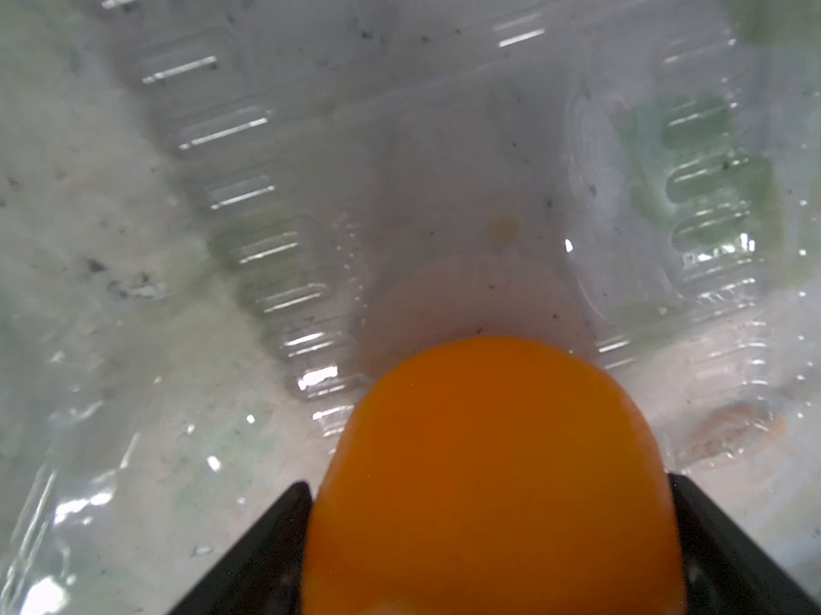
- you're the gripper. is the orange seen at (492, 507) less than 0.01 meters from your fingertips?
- nope
